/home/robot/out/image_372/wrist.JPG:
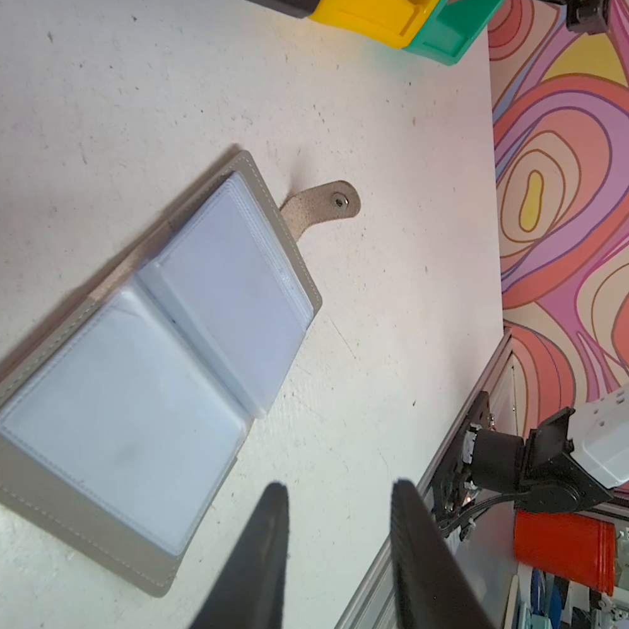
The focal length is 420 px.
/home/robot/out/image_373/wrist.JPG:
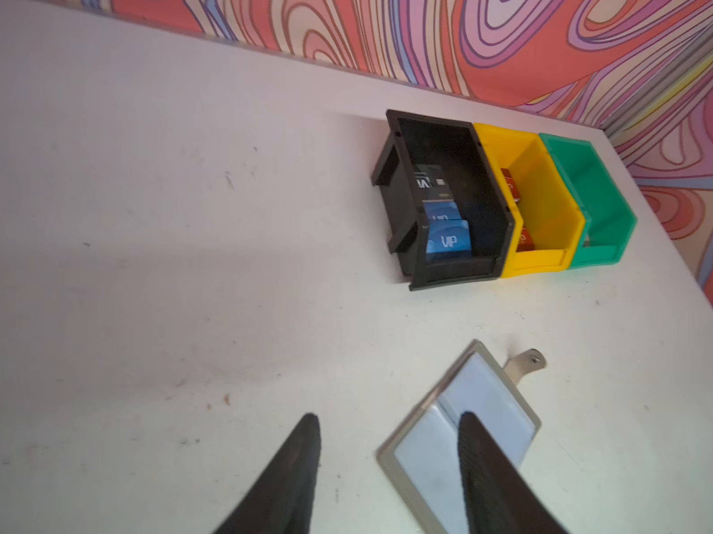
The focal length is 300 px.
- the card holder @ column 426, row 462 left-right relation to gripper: Right.
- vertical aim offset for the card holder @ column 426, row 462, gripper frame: 0.176 metres down.
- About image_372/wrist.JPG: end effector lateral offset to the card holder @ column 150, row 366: 0.074 metres left.
